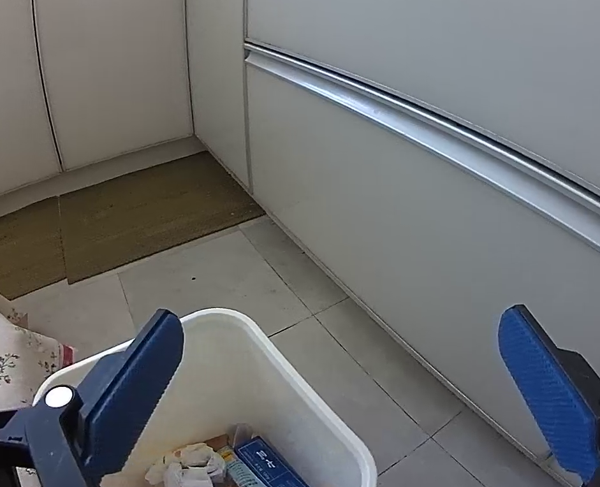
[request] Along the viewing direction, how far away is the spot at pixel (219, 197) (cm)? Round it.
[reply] Roughly 98 cm.
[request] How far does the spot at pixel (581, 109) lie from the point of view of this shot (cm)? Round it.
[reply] Roughly 22 cm.
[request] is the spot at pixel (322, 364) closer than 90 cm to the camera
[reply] Yes.
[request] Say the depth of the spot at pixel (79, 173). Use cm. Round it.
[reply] Roughly 97 cm.
